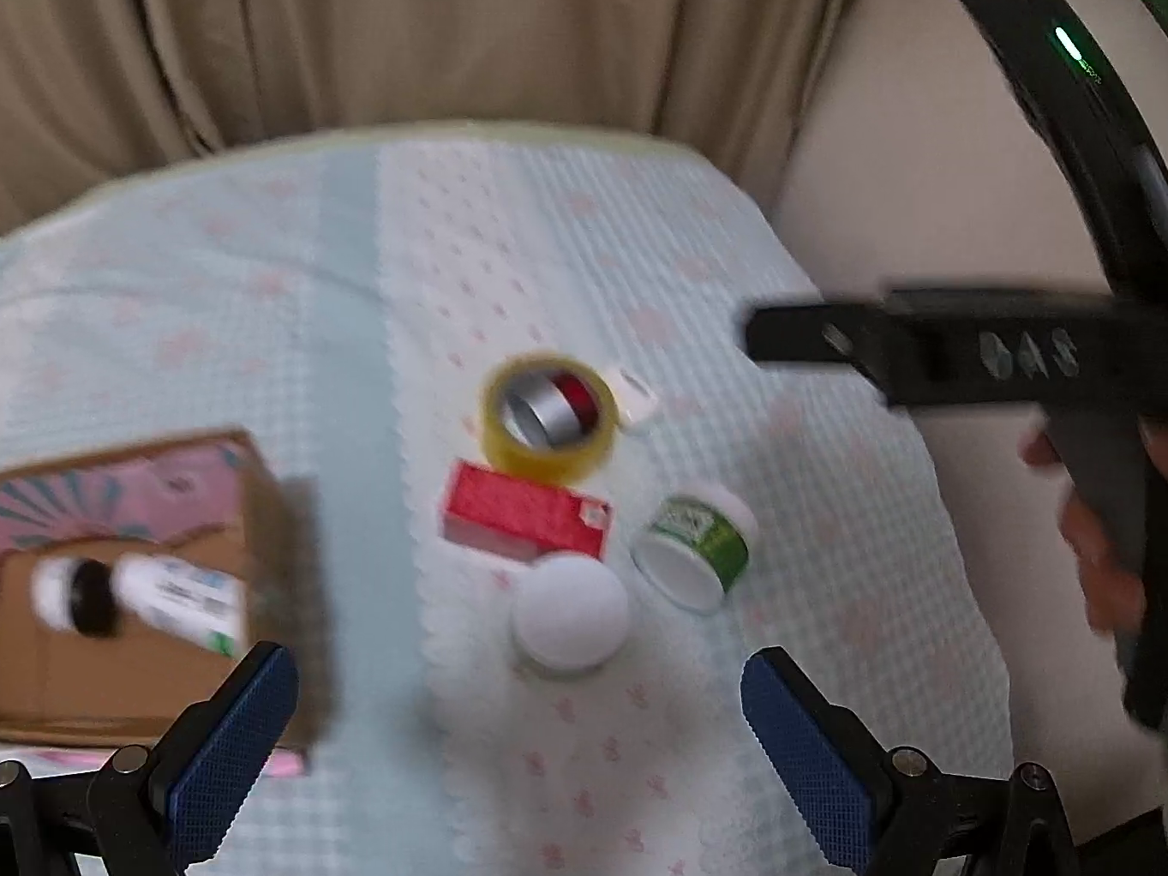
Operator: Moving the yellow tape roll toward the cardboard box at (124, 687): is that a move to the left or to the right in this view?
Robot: Left.
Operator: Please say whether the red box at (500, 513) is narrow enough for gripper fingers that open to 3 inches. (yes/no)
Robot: Yes.
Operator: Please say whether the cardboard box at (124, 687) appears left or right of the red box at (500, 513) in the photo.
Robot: Left.
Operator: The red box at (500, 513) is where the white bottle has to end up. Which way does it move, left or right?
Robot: Right.
